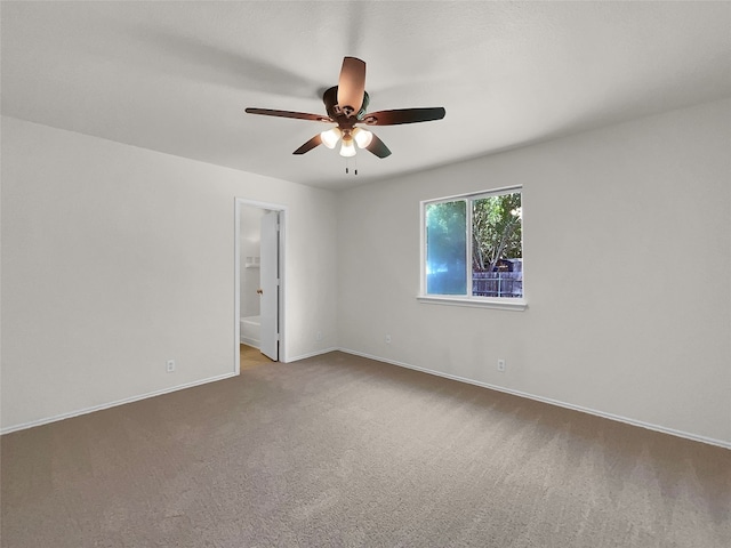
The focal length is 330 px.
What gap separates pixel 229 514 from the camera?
178cm

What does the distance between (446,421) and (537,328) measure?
1.34m

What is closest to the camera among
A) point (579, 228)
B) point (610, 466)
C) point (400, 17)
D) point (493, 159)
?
point (400, 17)

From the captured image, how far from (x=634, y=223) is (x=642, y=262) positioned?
1.09 ft

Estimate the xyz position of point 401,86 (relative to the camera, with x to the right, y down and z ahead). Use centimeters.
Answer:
(24, -127, 224)

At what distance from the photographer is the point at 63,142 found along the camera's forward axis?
9.61 feet

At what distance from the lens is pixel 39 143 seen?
111 inches

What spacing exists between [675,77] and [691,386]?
2.23 metres

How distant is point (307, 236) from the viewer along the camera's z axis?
16.4 feet

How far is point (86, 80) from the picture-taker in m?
2.18

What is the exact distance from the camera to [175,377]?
3.62 meters

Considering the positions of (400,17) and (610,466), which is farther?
(610,466)

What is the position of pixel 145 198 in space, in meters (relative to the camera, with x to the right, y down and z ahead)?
(-2.26, -0.78, 3.40)

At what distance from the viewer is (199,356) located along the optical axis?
12.5 ft

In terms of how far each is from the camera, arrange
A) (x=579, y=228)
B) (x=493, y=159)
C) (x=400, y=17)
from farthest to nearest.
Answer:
(x=493, y=159), (x=579, y=228), (x=400, y=17)

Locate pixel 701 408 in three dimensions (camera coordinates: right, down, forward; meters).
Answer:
(2.54, 1.01, 2.50)

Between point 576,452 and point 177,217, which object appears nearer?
point 576,452

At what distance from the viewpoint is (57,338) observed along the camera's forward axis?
2891mm

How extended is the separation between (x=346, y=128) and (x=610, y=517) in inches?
107

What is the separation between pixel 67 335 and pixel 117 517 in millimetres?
1930

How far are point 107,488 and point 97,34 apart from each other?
258 cm

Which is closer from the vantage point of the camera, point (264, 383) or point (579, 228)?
point (579, 228)

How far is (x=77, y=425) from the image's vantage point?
9.20 feet
